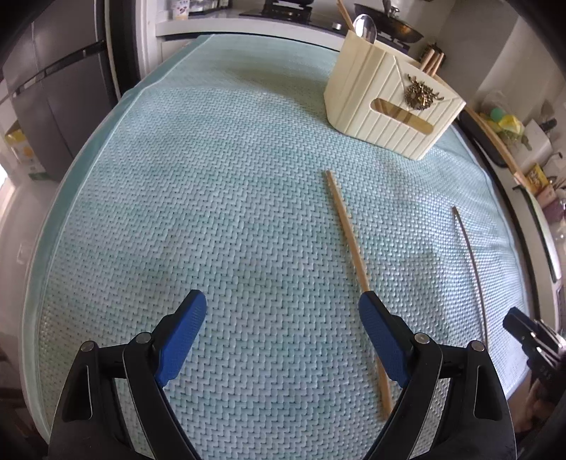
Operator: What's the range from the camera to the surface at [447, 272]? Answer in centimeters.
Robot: 18.2 cm.
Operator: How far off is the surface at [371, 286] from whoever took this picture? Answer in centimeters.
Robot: 16.1 cm.
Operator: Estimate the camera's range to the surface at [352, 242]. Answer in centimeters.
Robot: 17.4 cm.
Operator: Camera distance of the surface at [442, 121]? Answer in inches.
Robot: 7.6 in.
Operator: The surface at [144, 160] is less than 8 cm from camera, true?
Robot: No.
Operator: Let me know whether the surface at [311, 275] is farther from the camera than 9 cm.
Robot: Yes.
